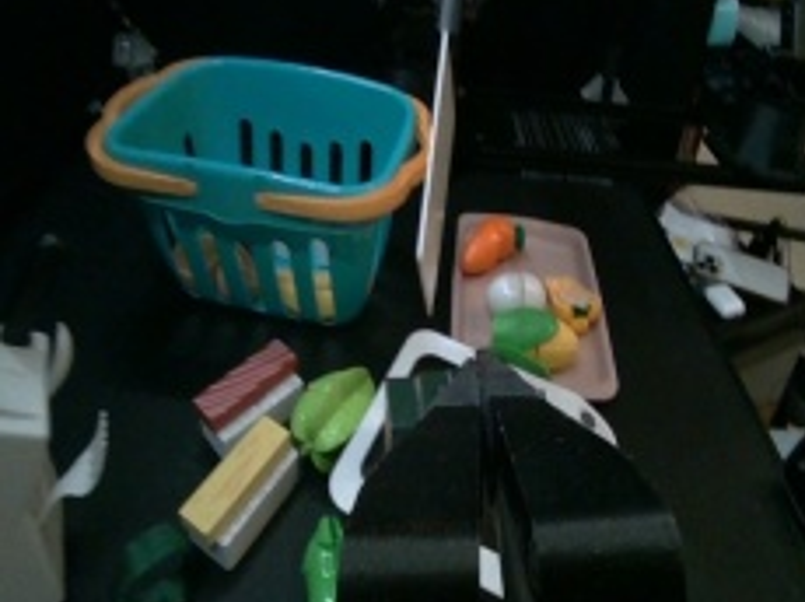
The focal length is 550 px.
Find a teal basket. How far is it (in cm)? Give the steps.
Position in the image: (264, 187)
Endpoints: (90, 144), (390, 213)
Size in the image = sqrt((390 - 90)^2 + (213 - 144)^2) = 308 px
Physical size: about 23.5 cm
Depth = focal length * physical size / size in the image = 550 * 23.5 / 308 = 42.0 cm
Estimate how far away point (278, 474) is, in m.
0.363
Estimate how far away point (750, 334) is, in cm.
87.7
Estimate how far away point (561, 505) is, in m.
0.079
